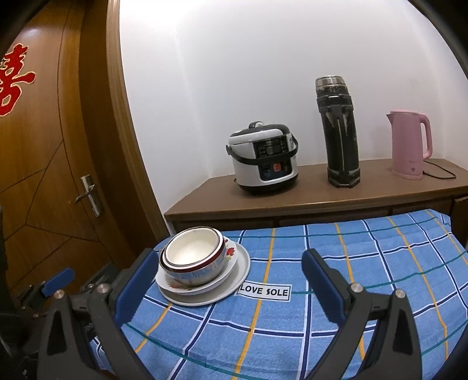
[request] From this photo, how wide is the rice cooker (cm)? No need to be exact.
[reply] ~21 cm.
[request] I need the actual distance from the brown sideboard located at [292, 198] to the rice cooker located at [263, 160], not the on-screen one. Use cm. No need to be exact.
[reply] ~13 cm.
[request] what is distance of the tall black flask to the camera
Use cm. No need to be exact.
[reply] ~38 cm.
